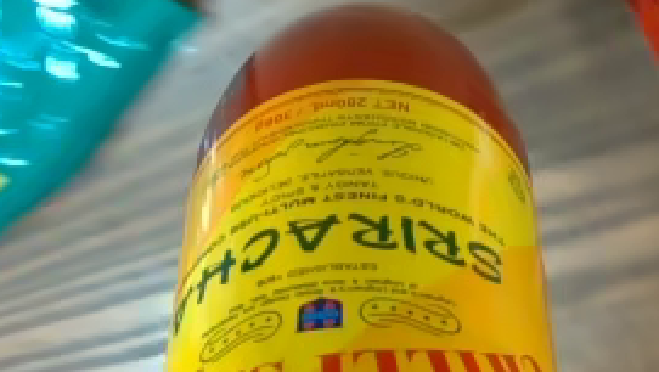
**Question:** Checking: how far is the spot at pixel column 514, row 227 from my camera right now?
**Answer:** The spot at pixel column 514, row 227 has a depth from the camera of 10.5 cm.

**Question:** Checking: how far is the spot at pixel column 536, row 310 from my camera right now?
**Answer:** The spot at pixel column 536, row 310 has a depth from the camera of 9.8 cm.

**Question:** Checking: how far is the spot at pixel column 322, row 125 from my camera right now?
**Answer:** The spot at pixel column 322, row 125 has a depth from the camera of 10.9 cm.

